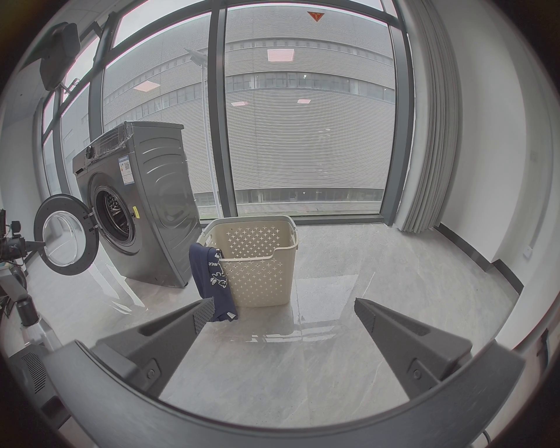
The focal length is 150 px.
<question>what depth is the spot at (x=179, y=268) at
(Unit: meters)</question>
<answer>0.687 m</answer>
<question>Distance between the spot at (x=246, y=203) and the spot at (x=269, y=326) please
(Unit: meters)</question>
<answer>1.016 m</answer>
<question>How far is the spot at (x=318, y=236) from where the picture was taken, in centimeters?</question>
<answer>116.8 cm</answer>
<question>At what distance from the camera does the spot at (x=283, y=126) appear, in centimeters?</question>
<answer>103.6 cm</answer>
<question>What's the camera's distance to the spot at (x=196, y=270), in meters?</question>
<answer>0.482 m</answer>
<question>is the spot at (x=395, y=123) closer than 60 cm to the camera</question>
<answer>no</answer>
